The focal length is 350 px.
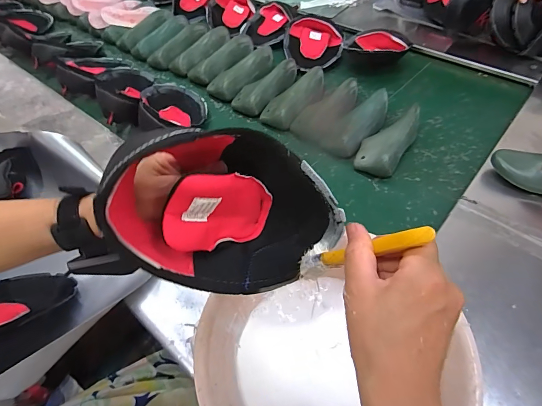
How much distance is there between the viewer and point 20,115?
959mm

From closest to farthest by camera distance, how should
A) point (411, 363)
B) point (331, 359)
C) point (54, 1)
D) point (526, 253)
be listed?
1. point (411, 363)
2. point (331, 359)
3. point (526, 253)
4. point (54, 1)

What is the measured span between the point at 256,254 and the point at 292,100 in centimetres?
63.3

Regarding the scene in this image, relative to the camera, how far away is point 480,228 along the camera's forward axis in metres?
0.63

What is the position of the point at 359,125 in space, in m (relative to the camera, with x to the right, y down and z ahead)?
(0.202, -0.178, 0.796)

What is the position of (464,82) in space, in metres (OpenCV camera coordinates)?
(0.534, -0.333, 0.958)

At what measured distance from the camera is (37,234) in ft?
1.08

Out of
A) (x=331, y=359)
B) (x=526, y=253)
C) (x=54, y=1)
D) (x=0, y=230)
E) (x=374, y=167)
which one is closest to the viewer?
(x=0, y=230)

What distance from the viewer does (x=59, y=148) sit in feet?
2.29

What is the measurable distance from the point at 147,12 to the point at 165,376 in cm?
121.4

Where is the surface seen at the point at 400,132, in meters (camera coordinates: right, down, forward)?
(0.279, -0.153, 0.748)

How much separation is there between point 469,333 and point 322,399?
197mm

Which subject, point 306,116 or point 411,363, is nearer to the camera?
point 411,363

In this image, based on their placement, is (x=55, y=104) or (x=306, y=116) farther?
(x=55, y=104)

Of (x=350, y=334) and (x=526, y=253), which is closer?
(x=350, y=334)

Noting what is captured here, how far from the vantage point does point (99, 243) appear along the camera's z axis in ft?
1.15

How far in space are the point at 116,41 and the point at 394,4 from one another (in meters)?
0.97

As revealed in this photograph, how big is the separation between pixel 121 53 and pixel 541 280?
4.302ft

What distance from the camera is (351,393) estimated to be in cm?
44.6

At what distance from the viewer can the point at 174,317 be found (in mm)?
545

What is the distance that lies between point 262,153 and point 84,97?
93.0 cm

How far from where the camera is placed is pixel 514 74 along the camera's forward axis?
94.3cm

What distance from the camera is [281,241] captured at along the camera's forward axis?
362mm
